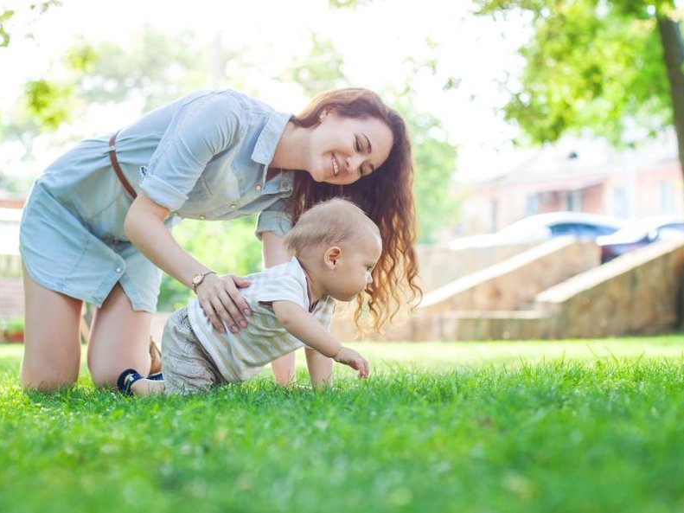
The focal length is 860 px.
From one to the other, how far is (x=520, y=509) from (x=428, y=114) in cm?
3176

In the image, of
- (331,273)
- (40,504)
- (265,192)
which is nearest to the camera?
(40,504)

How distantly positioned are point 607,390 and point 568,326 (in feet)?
29.1

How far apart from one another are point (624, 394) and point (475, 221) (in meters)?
42.9

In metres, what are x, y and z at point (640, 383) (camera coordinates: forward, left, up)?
(3.29, -1.14, -0.49)

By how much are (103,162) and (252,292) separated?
52.7 inches

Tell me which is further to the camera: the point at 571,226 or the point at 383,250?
the point at 571,226

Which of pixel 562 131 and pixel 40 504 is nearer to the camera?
pixel 40 504

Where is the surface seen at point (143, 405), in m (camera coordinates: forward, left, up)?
(3.05, 0.71, -0.53)

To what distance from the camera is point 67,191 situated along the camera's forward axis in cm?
441

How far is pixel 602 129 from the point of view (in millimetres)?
16445

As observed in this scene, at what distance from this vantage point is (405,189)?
4316 mm

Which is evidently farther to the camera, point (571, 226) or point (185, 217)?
point (571, 226)

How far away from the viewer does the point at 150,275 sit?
471cm

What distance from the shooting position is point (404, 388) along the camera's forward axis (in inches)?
126

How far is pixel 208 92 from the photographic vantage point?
392 centimetres

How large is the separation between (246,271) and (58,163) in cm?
1120

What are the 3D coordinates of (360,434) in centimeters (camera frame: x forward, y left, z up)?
(216, -5, -45)

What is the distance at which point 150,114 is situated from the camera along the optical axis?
4217 mm

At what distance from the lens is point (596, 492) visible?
1527mm

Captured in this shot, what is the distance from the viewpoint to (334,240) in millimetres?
3555

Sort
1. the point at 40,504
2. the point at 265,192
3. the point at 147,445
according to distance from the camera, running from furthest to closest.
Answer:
the point at 265,192, the point at 147,445, the point at 40,504

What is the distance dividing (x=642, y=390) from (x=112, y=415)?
180 cm
